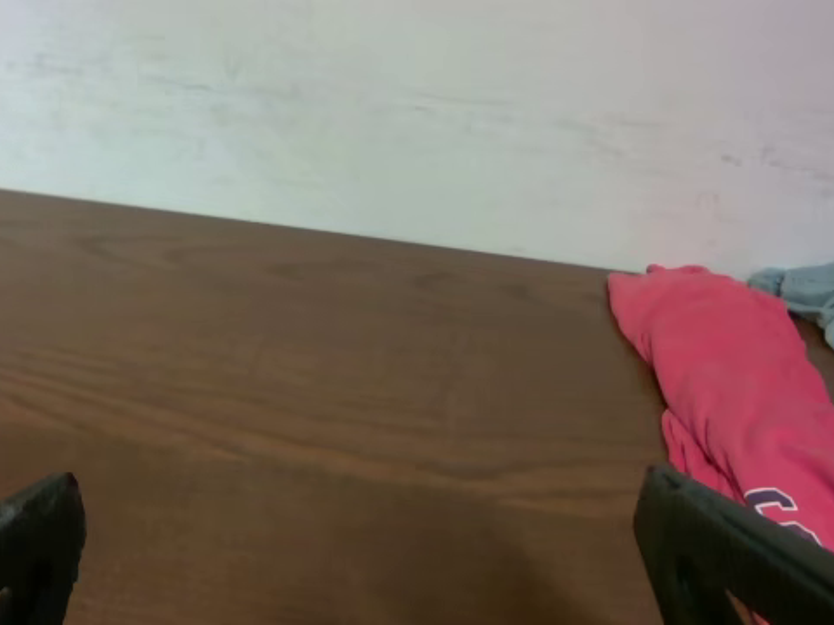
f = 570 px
### How big is the sideways gap from the hand to the red garment located at 763,440, and which way, in centimetres? Roughly is fine.
It's 24 centimetres right.

### how far in front of the tool tip is the red garment located at 763,440, along the approach
Measure in centimetres. Roughly is fine.
It's 20 centimetres.

